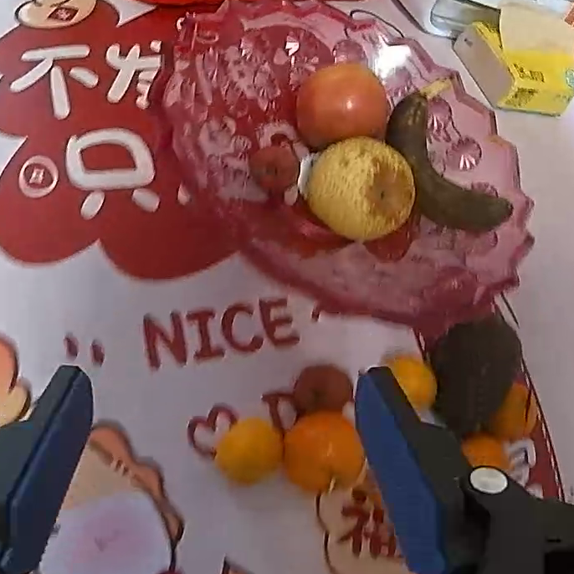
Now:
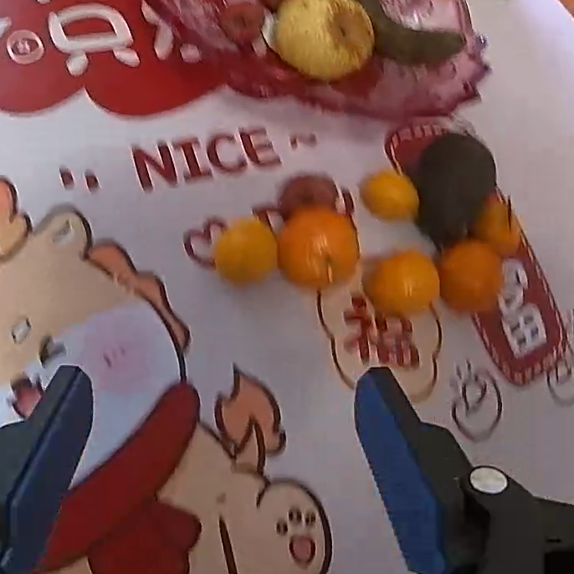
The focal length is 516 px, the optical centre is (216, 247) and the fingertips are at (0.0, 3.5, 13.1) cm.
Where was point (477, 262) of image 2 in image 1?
[487, 450]
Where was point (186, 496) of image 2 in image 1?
out of view
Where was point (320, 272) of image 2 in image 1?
[321, 482]
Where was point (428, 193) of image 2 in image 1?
[448, 387]
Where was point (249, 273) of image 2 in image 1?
[251, 473]
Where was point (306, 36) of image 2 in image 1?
[342, 198]
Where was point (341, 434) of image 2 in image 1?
out of view
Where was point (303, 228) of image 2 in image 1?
[310, 437]
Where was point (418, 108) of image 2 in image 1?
[452, 290]
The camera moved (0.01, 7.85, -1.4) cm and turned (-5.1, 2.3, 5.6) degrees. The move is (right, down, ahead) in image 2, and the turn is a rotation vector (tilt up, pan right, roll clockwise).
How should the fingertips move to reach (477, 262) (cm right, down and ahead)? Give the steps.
Match in image 1: (487, 450)
Lens distortion: too large to triangulate
Estimated depth ~ 28.5 cm
Right of the camera ~ 15.9 cm
Down from the camera ~ 0.9 cm
Offset = (right, down, depth) - fingertips = (15.9, 0.9, 28.5) - (0.0, 3.5, 13.1) = (15.9, -2.6, 15.4) cm
Between the fingers? no
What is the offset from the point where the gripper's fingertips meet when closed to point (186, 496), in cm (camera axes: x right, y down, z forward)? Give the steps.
Match in image 1: out of view, so can't triangulate
Estimated depth ~ 22.6 cm
Right of the camera ~ -1.5 cm
Down from the camera ~ 11.9 cm
Offset = (right, down, depth) - fingertips = (-1.5, 11.9, 22.6) - (0.0, 3.5, 13.1) = (-1.5, 8.4, 9.5) cm
Between the fingers? no
